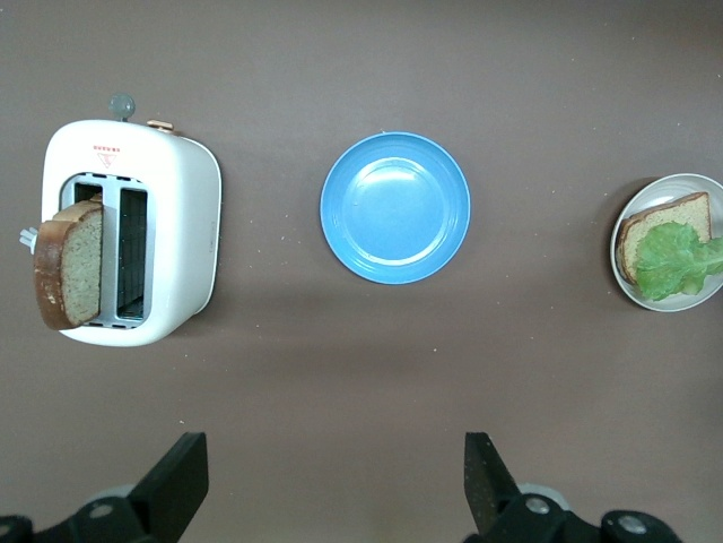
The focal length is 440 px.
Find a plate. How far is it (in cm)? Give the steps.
Location: (395, 195)
Edge pixels: (394, 132), (394, 283)
Apparent span = 283 - 132 = 151 px
True span ≈ 19.7 cm
Depth = focal length * true span / apparent span = 440 * 19.7 / 151 = 57.4 cm
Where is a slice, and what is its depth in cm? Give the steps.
Location: (69, 246)
Edge pixels: (65, 328), (69, 207)
Apparent span = sqrt((69 - 65)^2 + (328 - 207)^2) = 121 px
True span ≈ 10.5 cm
Depth = focal length * true span / apparent span = 440 * 10.5 / 121 = 38.2 cm
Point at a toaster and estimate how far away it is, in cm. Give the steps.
Location: (156, 180)
Edge pixels: (131, 123), (131, 345)
Apparent span = 345 - 123 = 222 px
True span ≈ 21.6 cm
Depth = focal length * true span / apparent span = 440 * 21.6 / 222 = 42.8 cm
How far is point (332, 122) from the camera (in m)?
0.571
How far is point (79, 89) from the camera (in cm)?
53.8
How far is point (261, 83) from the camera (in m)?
0.555
